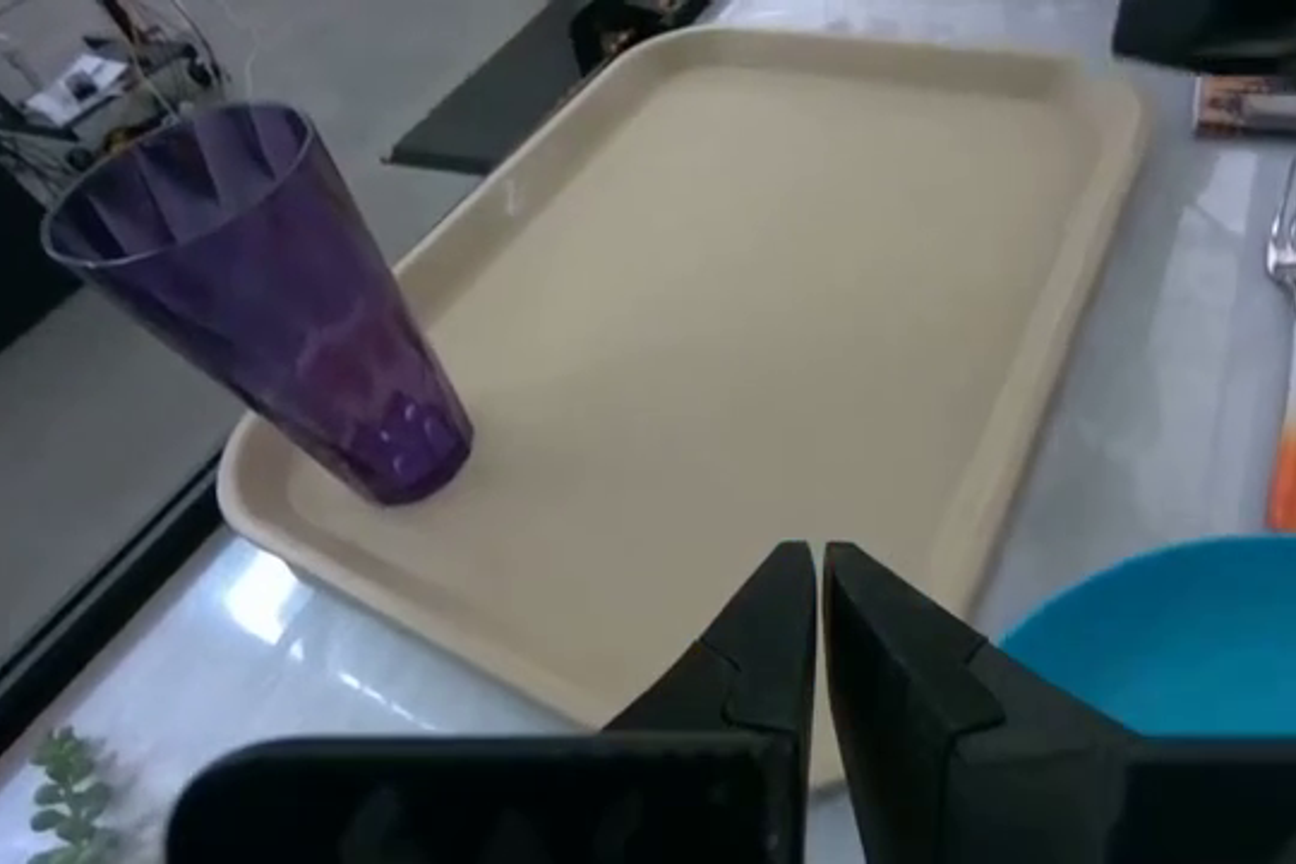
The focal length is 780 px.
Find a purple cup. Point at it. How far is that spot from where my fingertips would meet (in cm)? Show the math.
Where the fingertips would meet: pixel (818, 574), depth: about 11.0 cm
Purple cup: pixel (193, 205), depth: about 30.1 cm
Ahead = object depth - fingertip depth = 30.1 - 11.0 = 19.1 cm
Right of the fingertips: about -22.7 cm
Down from the fingertips: about -11.0 cm
Total distance = sqrt(ahead^2 + right^2 + down^2) = sqrt(19.1^2 + (-22.7)^2 + (-11.0)^2) = 31.6 cm
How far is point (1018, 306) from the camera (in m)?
0.384
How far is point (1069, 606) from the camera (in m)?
0.265
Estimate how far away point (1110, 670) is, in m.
0.271
